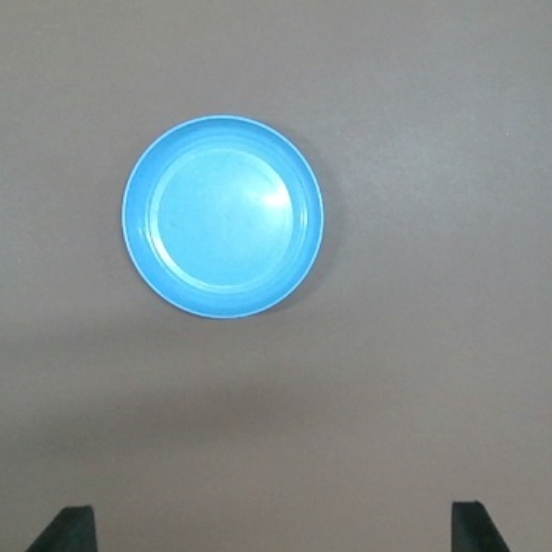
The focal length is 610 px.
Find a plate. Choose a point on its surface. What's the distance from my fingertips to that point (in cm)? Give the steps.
Where the fingertips would meet: pixel (274, 513), depth ≈ 16.4 cm
Plate: pixel (222, 198), depth ≈ 60.0 cm
Ahead = object depth - fingertip depth = 60.0 - 16.4 = 43.6 cm
Right of the fingertips ≈ -8.1 cm
Down from the fingertips ≈ -15.4 cm
Distance = √(ahead² + right² + down²) = √(43.6² + (-8.1)² + (-15.4)²) = 46.9 cm
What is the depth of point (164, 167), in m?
0.59
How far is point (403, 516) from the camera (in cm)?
64.0
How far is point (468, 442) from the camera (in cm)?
63.2
